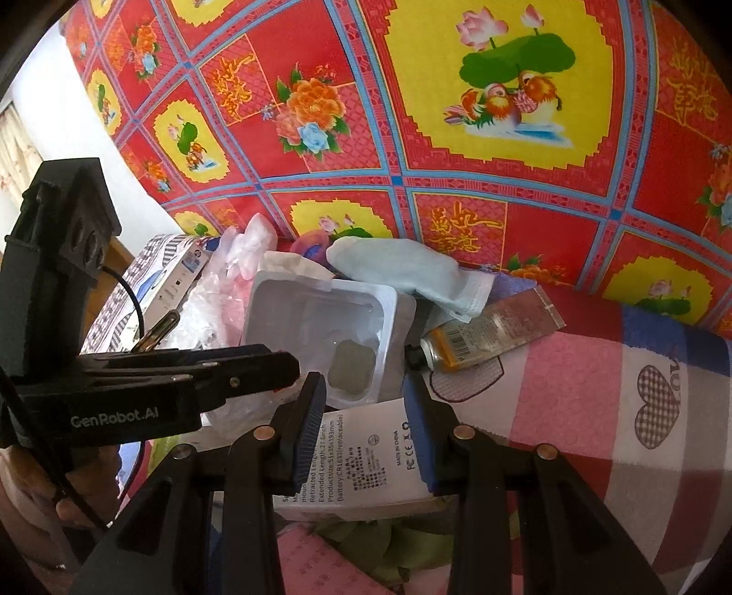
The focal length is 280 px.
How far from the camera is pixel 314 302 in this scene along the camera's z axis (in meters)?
0.20

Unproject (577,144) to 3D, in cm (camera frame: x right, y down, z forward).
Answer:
(11.0, -8.5, 9.7)

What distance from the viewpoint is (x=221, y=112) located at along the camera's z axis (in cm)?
17.2

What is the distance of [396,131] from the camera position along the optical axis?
14.7 centimetres

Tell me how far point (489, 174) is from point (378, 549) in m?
0.22

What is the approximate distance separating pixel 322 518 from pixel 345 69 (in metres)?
0.24

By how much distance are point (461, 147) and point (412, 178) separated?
44 millimetres

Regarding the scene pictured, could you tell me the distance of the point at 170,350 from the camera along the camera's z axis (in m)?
0.14

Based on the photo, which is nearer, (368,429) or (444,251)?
(368,429)

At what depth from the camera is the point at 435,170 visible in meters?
0.16

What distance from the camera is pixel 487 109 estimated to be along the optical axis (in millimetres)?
110

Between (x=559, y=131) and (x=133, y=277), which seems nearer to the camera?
(x=559, y=131)

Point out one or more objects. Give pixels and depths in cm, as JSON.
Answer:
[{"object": "box", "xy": [362, 458], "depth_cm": 11.1}]

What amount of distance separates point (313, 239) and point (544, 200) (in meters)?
0.21

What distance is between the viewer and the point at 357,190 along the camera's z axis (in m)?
0.20

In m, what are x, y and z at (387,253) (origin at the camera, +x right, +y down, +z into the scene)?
(0.015, -0.039, 0.204)

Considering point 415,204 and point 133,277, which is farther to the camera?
point 133,277

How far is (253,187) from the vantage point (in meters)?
0.25
